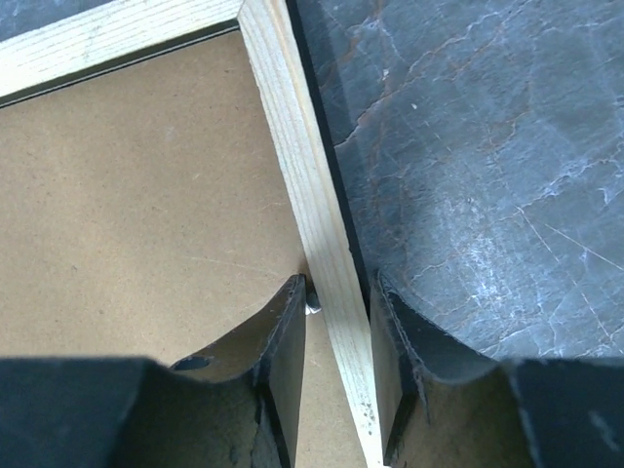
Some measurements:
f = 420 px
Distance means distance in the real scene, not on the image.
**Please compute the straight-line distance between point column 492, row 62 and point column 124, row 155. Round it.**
About 13 centimeters.

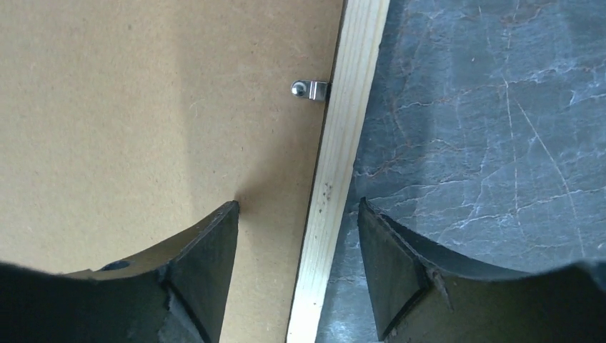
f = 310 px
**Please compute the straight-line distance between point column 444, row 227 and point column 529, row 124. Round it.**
About 6 centimeters.

